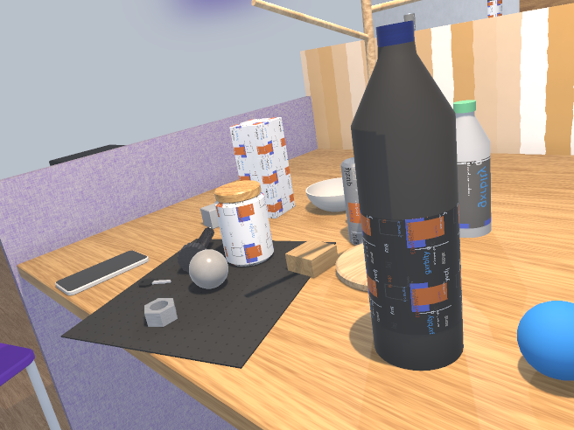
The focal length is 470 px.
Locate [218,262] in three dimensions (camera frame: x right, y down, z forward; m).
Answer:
(-0.096, 0.067, 0.654)

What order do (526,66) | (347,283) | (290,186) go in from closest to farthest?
(347,283)
(290,186)
(526,66)

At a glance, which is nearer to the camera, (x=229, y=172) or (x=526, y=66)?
(x=526, y=66)

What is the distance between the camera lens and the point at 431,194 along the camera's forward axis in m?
0.396

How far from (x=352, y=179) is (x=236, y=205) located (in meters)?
0.176

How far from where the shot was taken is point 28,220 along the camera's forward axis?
911 mm

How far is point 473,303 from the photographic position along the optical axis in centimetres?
54.8

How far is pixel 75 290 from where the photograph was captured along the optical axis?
2.395 feet

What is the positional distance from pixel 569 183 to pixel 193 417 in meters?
1.060

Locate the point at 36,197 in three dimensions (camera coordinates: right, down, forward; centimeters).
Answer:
(-50.2, -3.4, 91.7)

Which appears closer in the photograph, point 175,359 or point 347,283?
point 175,359

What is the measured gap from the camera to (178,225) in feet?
3.242

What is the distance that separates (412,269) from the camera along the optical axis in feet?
1.372

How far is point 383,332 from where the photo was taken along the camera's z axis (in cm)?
46.1

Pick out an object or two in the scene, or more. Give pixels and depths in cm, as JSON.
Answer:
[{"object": "block", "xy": [311, 258], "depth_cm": 66.0}, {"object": "bottle", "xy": [409, 207], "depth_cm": 39.9}, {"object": "phone", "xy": [101, 273], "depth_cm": 77.8}]

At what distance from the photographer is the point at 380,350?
47.7 cm

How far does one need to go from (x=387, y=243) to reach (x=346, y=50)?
3.346 ft

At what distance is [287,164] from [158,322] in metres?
0.463
